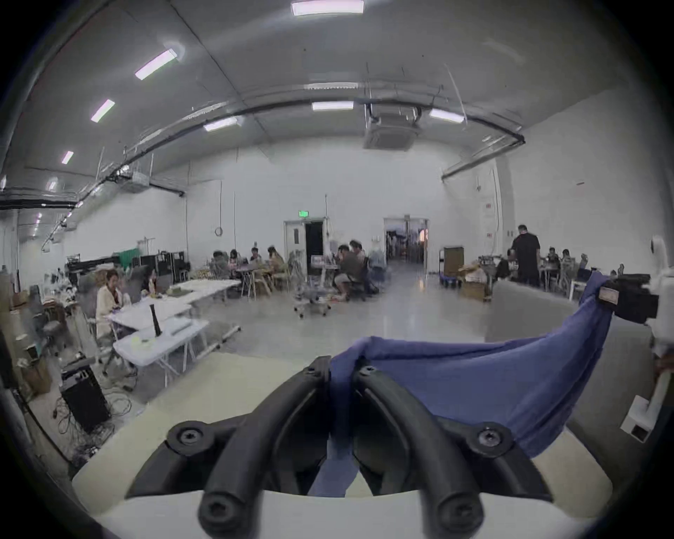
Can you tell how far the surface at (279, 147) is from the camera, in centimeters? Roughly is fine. 633
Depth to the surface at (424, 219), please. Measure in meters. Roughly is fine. 6.78
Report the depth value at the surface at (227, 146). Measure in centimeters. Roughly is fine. 600
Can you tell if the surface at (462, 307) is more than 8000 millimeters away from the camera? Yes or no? No
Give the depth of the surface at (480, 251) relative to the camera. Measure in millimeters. 6815
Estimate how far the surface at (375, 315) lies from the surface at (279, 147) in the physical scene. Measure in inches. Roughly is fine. 264
